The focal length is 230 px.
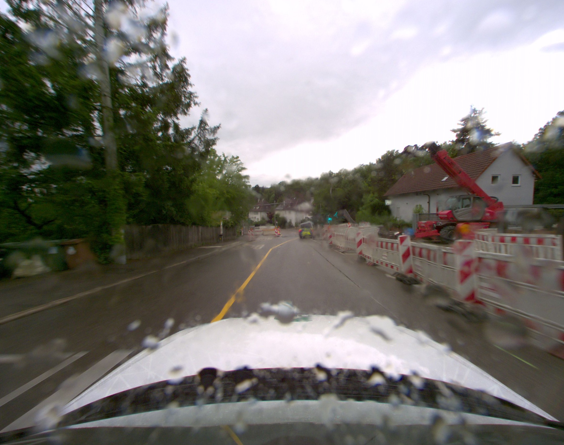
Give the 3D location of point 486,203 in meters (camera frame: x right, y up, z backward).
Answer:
(13.73, 1.24, -15.03)

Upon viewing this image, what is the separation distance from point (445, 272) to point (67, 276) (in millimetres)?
10337

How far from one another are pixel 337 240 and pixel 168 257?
1009cm

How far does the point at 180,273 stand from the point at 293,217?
226 feet

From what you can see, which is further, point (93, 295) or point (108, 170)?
point (108, 170)

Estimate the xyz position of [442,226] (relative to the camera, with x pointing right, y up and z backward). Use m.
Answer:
(10.53, -0.27, -14.72)

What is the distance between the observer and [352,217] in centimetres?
4492

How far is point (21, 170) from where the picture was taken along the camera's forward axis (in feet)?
29.5

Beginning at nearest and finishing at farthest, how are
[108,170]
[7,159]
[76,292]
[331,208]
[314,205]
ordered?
[76,292] < [7,159] < [108,170] < [331,208] < [314,205]

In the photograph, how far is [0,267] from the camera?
7167mm

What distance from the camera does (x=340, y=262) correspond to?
992 cm

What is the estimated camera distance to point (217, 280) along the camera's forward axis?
275 inches

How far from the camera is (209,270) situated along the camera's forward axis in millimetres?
8752

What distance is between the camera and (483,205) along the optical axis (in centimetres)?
1538

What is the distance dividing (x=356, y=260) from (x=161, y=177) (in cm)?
953

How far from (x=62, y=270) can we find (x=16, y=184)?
3.23 m

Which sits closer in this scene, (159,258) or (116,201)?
(116,201)

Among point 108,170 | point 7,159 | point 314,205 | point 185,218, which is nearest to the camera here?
point 7,159

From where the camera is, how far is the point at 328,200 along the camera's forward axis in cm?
5036

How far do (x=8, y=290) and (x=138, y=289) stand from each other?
9.91ft

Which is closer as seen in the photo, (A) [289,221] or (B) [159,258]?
(B) [159,258]

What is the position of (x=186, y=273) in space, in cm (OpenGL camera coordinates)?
(-342, -181, -841)

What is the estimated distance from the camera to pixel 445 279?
426cm
